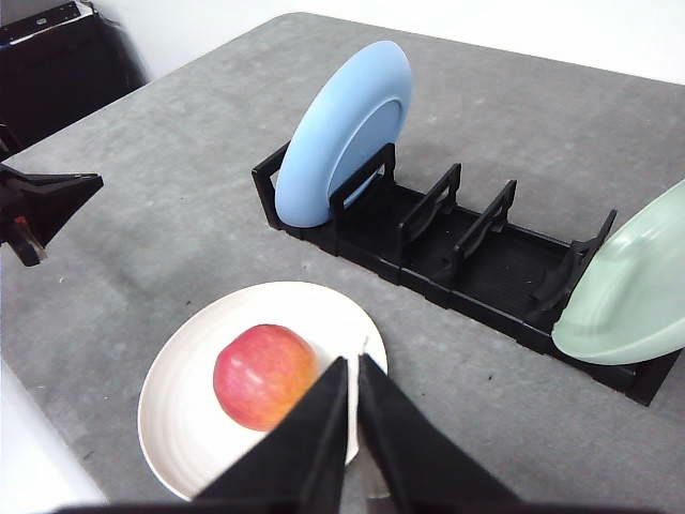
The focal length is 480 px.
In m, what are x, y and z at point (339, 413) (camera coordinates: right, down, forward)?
(-0.002, 0.032, 0.098)

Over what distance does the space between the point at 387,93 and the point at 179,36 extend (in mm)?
1201

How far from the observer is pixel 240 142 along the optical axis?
27.49 inches

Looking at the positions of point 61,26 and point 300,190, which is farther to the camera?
point 61,26

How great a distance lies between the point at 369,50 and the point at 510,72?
406 mm

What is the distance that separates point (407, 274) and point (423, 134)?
269 mm

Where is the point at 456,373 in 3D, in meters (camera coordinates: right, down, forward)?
(0.087, 0.098, 0.404)

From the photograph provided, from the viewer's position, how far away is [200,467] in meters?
0.365

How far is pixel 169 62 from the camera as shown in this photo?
4.992 feet

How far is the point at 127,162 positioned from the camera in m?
0.700

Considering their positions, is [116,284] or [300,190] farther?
[116,284]

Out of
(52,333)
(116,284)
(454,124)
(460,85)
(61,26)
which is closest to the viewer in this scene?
(52,333)

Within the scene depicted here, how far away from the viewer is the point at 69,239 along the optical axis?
0.593 m

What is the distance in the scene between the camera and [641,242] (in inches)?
16.49

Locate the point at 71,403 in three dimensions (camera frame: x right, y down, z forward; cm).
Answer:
(-24.9, 13.1, 43.1)

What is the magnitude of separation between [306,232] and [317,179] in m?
0.115

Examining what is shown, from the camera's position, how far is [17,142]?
4.843ft

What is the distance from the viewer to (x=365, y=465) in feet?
0.356

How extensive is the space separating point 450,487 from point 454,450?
0.036ft

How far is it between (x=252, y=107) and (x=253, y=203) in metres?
0.245

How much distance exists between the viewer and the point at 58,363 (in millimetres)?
464

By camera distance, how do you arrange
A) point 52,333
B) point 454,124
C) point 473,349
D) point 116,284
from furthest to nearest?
point 454,124
point 116,284
point 52,333
point 473,349

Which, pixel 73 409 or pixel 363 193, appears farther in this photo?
pixel 363 193
